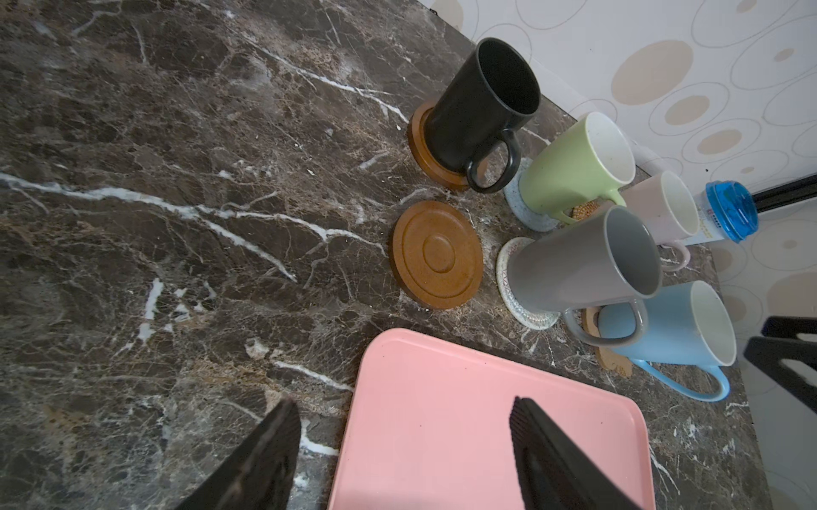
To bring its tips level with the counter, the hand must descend 15.2 centimeters.
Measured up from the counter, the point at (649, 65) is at 10.0 centimeters.
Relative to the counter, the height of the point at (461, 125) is 6.2 centimeters.
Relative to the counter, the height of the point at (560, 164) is 7.4 centimeters.
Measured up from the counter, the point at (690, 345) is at 9.9 centimeters.
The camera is 24.8 centimeters above the counter.
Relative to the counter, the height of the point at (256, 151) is 0.0 centimeters.
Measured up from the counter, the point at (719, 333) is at 10.1 centimeters.
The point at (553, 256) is 7.0 centimeters above the counter.
